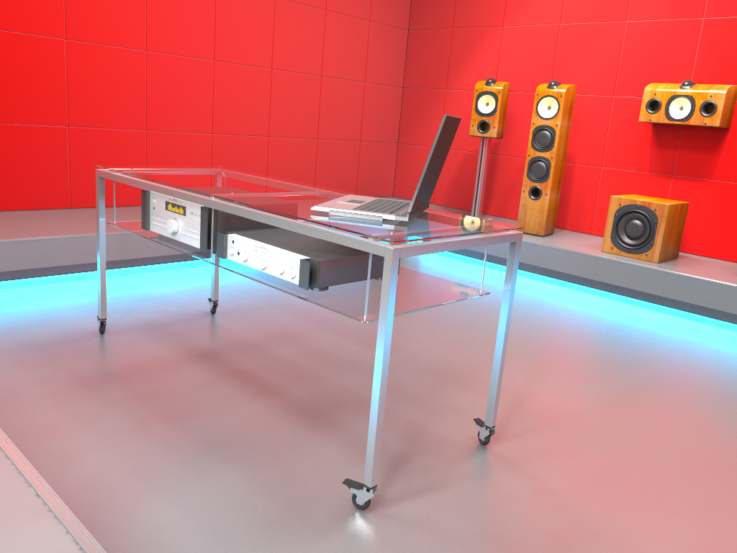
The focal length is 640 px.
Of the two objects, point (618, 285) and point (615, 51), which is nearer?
point (618, 285)

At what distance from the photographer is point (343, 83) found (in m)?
5.34

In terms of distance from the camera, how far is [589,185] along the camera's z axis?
4.73 meters

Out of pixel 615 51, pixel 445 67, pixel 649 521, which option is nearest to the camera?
pixel 649 521

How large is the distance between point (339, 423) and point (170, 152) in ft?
9.72

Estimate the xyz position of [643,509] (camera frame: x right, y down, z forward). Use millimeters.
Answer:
(736, 623, 1707)

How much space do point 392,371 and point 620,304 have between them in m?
1.94

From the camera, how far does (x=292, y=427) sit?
199 cm

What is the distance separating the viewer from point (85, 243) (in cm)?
329

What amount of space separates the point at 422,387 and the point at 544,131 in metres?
2.61

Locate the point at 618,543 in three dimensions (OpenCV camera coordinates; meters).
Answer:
(0.61, 0.65, 1.55)

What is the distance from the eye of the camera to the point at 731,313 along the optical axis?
362cm

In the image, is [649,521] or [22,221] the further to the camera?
[22,221]

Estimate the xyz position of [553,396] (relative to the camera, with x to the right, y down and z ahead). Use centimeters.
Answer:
(70, 45, 239)

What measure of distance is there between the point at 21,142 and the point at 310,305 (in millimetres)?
1994

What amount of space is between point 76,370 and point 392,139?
418cm

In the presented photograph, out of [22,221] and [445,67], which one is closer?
[22,221]

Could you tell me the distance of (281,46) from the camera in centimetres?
481

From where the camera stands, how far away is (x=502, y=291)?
3.89 m

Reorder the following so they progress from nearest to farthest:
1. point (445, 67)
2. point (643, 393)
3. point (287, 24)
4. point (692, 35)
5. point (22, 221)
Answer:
point (643, 393), point (22, 221), point (692, 35), point (287, 24), point (445, 67)

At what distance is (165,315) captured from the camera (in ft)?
9.57

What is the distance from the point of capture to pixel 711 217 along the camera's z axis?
418cm

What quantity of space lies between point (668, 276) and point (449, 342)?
1572mm
